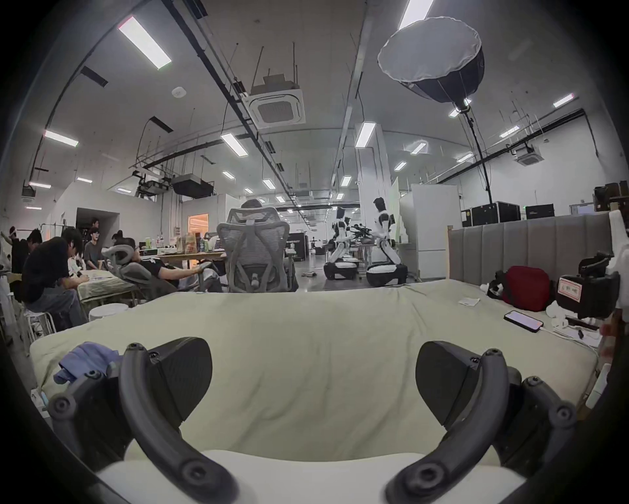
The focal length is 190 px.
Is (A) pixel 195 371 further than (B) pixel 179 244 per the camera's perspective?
No

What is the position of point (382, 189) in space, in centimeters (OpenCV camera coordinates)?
(217.6, -204.8, 557.9)

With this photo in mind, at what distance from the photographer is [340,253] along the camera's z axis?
4.02m

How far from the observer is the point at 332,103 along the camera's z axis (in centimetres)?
409.4

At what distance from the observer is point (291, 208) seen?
7538 millimetres

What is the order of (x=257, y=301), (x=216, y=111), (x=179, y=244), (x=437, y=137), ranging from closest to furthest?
1. (x=257, y=301)
2. (x=179, y=244)
3. (x=216, y=111)
4. (x=437, y=137)

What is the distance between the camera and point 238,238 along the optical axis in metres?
1.13

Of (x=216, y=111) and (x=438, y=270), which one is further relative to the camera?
(x=216, y=111)

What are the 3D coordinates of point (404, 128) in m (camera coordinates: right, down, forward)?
(3.132, -4.381, 5.156)

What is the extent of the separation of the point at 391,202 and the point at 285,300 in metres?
3.92

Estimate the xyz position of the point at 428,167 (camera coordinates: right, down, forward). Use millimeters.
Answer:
(4793, -3578, 6409)

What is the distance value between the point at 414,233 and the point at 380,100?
4.11 m

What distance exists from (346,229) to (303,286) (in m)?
1.49

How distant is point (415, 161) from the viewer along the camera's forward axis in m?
6.27

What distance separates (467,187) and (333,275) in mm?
6439

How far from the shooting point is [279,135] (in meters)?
5.64

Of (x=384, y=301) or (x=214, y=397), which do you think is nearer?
(x=214, y=397)

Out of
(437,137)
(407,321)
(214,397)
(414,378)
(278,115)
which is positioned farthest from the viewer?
(437,137)

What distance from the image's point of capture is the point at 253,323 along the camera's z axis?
0.64 meters

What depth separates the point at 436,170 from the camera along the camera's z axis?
6378 millimetres

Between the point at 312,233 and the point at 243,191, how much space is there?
11.804ft

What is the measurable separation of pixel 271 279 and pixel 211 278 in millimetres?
723

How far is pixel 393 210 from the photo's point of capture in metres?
3.90
